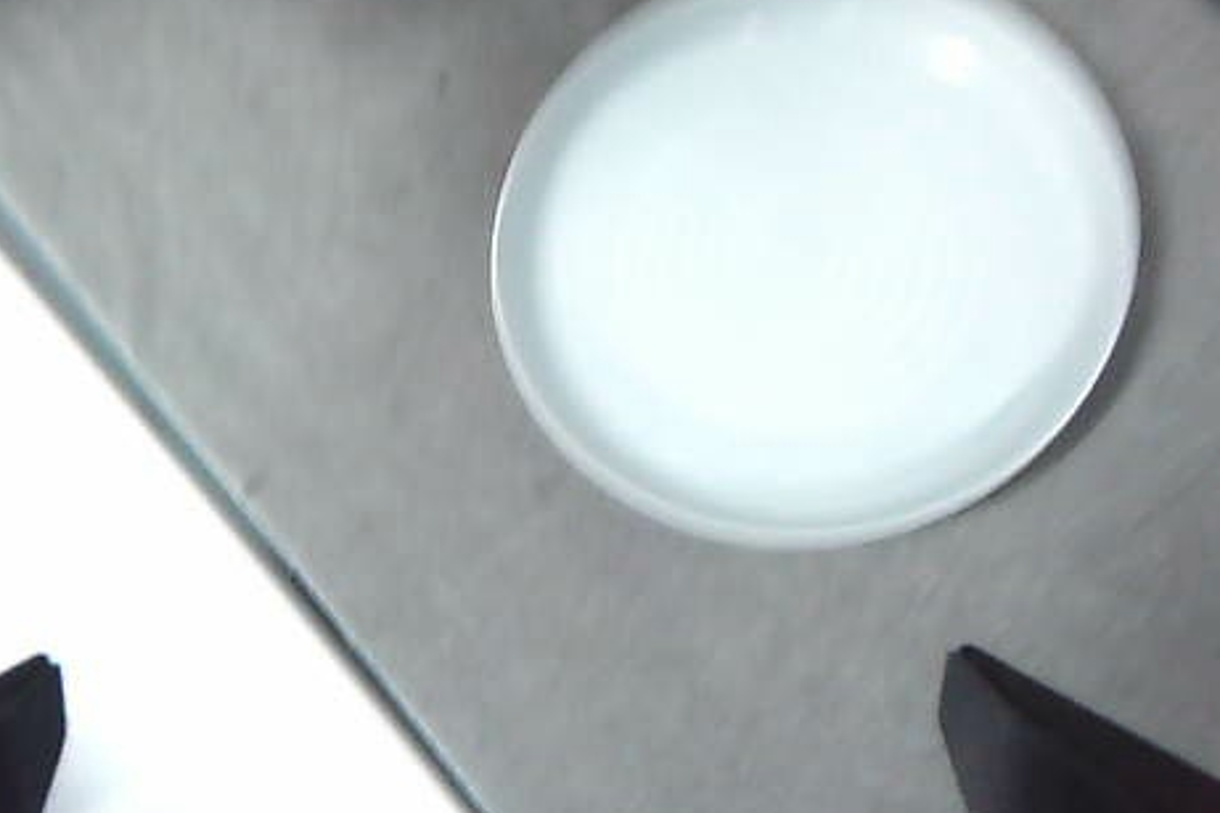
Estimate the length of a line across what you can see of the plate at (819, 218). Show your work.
Physical size ≈ 18.6 cm
Opposite edges: (493, 250), (1136, 250)
Size in the image = 1136 - 493 = 643 px
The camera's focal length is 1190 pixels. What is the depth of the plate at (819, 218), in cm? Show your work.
Depth = focal length · physical size / size in the image = 1190 · 18.6 / 643 = 34.4 cm
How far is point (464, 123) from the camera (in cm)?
41.7
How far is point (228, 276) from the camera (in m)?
0.429
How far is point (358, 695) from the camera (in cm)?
38.1
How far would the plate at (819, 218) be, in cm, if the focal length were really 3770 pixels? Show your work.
Depth = focal length · physical size / size in the image = 3770 · 18.6 / 643 = 109.1 cm
